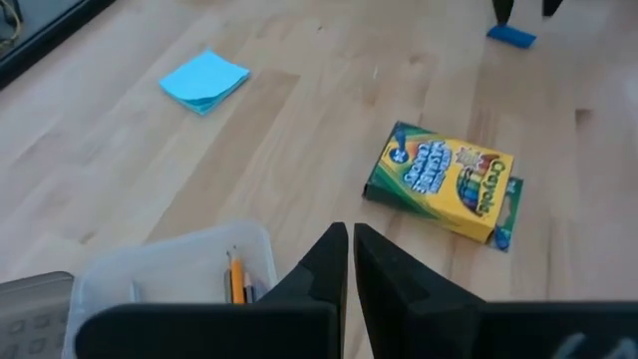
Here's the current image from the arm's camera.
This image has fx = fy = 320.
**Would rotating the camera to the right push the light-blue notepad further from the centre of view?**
yes

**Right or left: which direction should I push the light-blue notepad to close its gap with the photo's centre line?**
right

